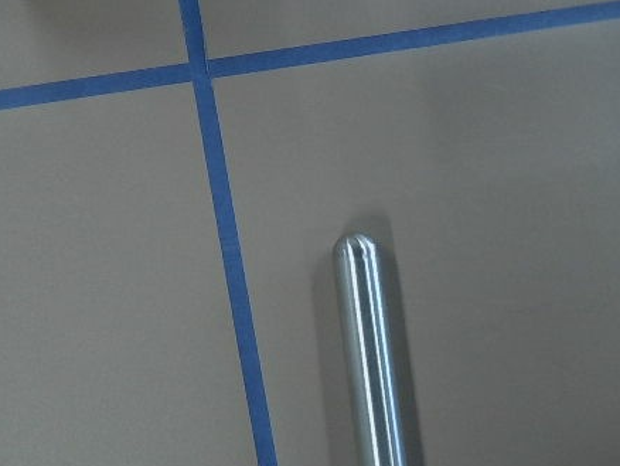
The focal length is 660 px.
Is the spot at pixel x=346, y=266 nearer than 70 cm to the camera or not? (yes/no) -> Yes
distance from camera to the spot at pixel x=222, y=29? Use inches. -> From the viewpoint of this photo, the spot at pixel x=222, y=29 is 13.5 in away.
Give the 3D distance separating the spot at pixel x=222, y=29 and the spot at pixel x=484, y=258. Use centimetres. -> The actual distance between the spot at pixel x=222, y=29 and the spot at pixel x=484, y=258 is close to 18.3 cm.
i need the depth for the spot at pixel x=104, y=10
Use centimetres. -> From where the picture was taken, the spot at pixel x=104, y=10 is about 33.6 cm away.
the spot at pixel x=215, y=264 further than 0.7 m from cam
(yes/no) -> No
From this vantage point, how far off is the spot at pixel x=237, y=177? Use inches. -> The spot at pixel x=237, y=177 has a depth from the camera of 13.5 in.
